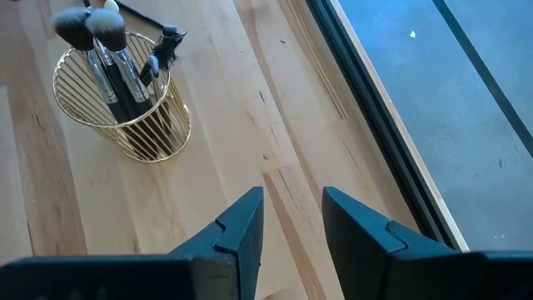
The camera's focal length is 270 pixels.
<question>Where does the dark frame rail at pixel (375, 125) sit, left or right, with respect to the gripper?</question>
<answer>Right, I think.</answer>
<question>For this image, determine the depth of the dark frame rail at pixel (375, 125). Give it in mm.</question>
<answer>About 312 mm.</answer>
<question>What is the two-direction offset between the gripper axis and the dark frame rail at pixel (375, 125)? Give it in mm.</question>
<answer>You'd move 110 mm right and 26 mm down.</answer>
